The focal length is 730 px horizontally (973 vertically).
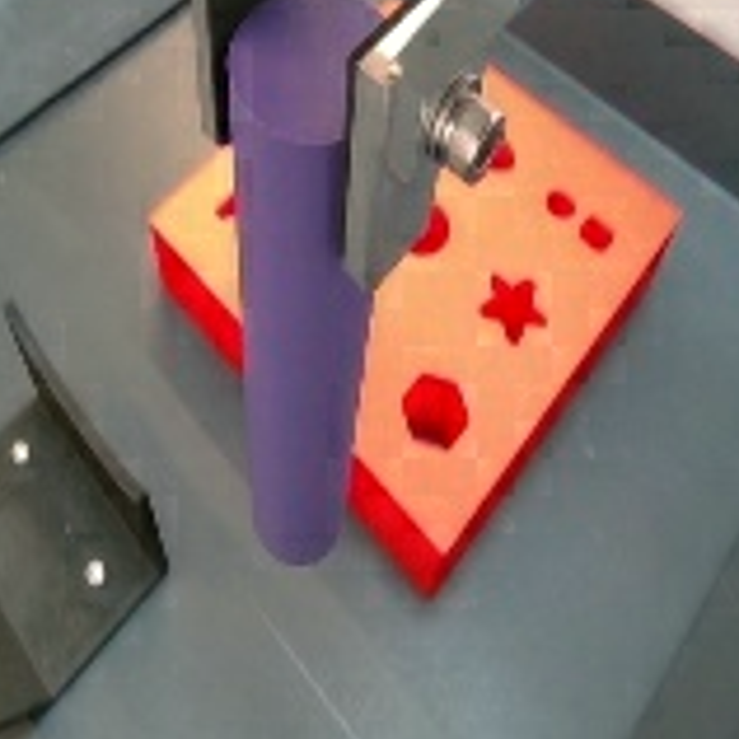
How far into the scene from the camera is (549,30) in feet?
1.866

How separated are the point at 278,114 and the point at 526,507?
0.337m

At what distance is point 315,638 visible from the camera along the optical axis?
1.280ft

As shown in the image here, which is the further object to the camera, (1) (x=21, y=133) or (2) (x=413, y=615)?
(1) (x=21, y=133)

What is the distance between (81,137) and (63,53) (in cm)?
5.8

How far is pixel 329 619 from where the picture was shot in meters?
0.394

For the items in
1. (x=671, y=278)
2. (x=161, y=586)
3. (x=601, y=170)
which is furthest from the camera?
(x=671, y=278)

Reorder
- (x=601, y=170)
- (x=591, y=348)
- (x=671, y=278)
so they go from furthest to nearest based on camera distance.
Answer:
(x=671, y=278) → (x=601, y=170) → (x=591, y=348)

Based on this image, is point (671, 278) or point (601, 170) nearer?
point (601, 170)

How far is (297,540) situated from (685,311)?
35.6 centimetres

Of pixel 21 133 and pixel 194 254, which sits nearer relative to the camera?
pixel 194 254

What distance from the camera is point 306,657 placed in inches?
15.18

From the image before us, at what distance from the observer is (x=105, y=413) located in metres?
0.431

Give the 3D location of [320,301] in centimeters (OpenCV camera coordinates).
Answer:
(-1.0, -1.1, 15.2)

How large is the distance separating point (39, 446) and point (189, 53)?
10.92 inches

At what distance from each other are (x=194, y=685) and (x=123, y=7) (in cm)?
40.2

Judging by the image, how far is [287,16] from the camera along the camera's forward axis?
0.131 metres

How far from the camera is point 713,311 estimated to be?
0.498 meters

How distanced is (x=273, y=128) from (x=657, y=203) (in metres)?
0.396

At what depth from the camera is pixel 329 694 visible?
0.379m

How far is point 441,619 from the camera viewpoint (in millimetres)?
400

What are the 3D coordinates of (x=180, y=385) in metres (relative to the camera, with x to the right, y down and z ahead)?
(-0.118, 0.008, 0.443)

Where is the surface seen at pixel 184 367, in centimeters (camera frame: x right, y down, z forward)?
(-11.6, -0.1, 44.9)
